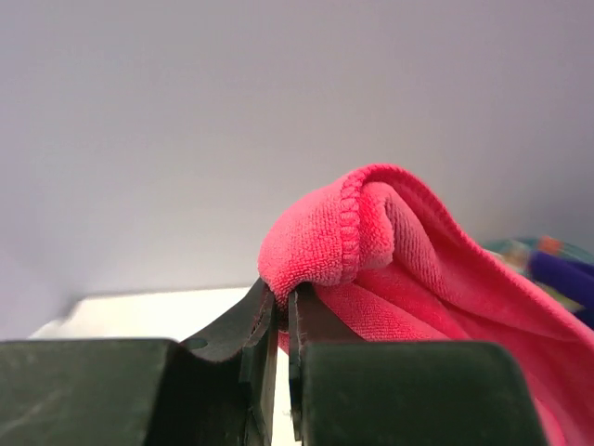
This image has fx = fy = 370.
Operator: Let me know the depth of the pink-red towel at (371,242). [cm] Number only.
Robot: 12.9
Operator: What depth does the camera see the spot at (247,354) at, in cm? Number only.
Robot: 6.2
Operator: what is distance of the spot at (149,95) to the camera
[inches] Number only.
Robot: 19.7
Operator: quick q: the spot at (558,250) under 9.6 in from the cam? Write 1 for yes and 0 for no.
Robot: 0
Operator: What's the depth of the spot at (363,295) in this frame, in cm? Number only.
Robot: 16.1
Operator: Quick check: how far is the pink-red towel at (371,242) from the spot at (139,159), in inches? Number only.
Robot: 21.9
